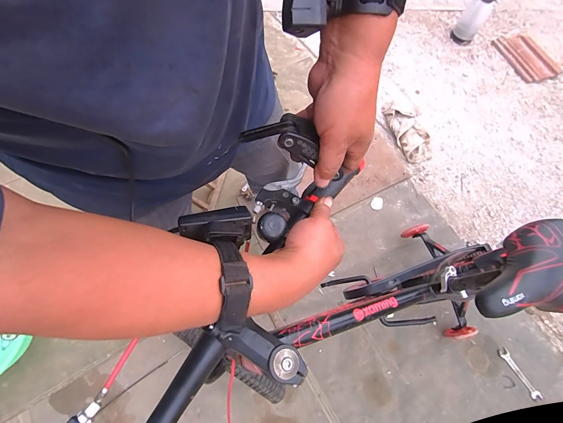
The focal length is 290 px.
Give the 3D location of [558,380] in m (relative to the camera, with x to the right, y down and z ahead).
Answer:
(0.910, 0.553, 0.957)

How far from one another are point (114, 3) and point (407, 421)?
46.95 inches

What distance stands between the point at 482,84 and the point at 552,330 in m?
1.24

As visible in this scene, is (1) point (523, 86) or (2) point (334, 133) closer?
(2) point (334, 133)

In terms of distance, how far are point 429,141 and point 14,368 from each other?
1.91 m

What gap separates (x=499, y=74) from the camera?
159.0 centimetres

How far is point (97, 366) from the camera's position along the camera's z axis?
0.99 metres

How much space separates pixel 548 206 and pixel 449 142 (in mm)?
480

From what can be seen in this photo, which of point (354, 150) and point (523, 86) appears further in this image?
point (523, 86)

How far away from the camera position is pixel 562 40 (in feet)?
5.67

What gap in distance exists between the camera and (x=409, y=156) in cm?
136.8

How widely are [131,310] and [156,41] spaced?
17.2 centimetres

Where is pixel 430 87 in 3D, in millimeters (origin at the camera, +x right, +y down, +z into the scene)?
(806, -672, 1578)

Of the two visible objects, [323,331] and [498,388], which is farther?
[498,388]

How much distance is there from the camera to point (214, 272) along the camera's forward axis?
22.5cm

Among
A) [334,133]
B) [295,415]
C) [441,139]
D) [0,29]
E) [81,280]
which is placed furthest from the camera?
[441,139]

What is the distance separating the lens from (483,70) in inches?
63.08

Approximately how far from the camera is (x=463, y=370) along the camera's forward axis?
3.233 ft

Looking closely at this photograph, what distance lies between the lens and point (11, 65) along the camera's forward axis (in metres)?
0.13

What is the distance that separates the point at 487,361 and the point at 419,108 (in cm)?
116.4

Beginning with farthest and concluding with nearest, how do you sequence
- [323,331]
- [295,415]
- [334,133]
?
[295,415] → [323,331] → [334,133]

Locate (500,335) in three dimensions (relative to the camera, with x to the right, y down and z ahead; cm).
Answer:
(77.0, 43.5, 102.6)

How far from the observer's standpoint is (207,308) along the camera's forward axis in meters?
0.22
